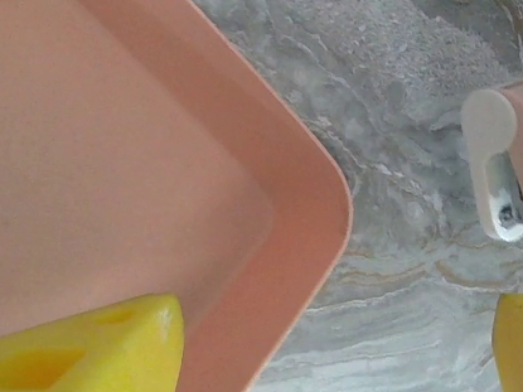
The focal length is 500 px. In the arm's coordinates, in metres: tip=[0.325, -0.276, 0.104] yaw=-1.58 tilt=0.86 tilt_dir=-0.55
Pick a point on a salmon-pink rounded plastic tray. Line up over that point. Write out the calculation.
Salmon-pink rounded plastic tray: pixel (111, 160)
Where the gripper would land: (220, 300)
Gap right in the picture ≈ -0.035 m
Gap up in the picture ≈ 0.043 m
Picture right, in the arm's axes = (cos(yaw), sin(yaw)) = (cos(-1.58), sin(-1.58)) = (-0.009, -1.000)
Picture up, in the arm's axes = (-sin(yaw), cos(yaw)) = (1.000, -0.009)
Move = gap right × picture right + gap up × picture up = -0.035 × (-0.009, -1.000) + 0.043 × (1.000, -0.009) = (0.043, 0.035) m
New position = tip + move = (0.325, -0.276) + (0.043, 0.035) = (0.368, -0.241) m
Length of the move = √(0.043² + 0.035²) = 0.055 m
Lined up before the move (within 0.02 m)? 0.055 ≥ 0.02, so no
